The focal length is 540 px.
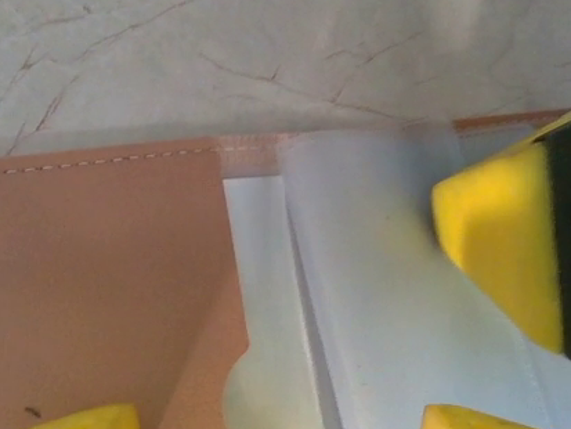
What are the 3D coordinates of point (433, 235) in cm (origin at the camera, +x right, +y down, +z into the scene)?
(3.4, 0.5, 12.5)

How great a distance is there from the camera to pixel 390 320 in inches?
4.75

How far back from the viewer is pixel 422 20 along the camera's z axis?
0.132 meters

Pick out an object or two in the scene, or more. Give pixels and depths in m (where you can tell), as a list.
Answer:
- clear sleeves [382, 353]
- holder [50, 299]: 0.098 m

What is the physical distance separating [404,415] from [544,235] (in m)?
0.056

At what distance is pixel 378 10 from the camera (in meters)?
0.129

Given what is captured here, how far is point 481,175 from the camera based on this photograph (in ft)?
0.307

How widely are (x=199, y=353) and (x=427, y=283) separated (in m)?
0.054

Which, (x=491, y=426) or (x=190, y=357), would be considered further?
(x=190, y=357)

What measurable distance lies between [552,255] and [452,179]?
0.029 m

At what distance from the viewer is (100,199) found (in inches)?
4.07

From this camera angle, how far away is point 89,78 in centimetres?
10.9

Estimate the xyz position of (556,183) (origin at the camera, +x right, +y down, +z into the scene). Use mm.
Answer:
(40, -5, 80)

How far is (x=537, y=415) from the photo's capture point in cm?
12.8

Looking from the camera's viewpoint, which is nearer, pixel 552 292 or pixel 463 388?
pixel 552 292

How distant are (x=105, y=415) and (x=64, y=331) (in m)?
0.022

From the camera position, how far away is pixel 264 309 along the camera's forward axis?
11.3cm

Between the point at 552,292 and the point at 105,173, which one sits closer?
the point at 552,292
